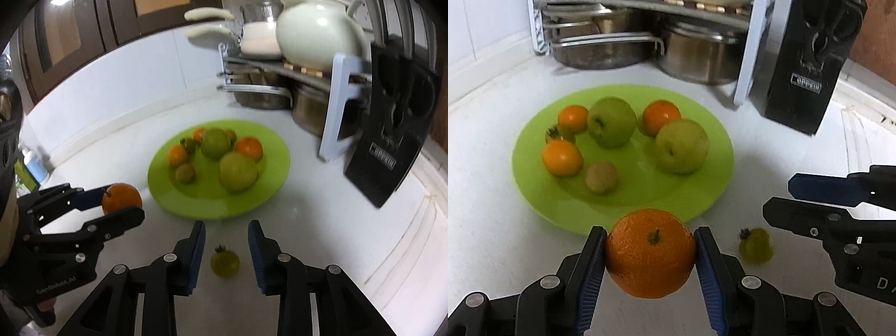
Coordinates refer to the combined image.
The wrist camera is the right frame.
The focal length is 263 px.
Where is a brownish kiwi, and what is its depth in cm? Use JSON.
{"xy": [602, 176], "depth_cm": 21.6}
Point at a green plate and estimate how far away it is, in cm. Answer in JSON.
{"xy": [708, 184], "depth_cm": 22.5}
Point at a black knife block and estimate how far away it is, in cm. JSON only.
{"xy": [810, 57], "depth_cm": 25.9}
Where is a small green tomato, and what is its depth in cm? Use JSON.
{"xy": [556, 134], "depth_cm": 24.4}
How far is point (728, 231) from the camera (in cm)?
21.0
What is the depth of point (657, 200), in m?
0.220
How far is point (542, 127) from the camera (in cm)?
27.2
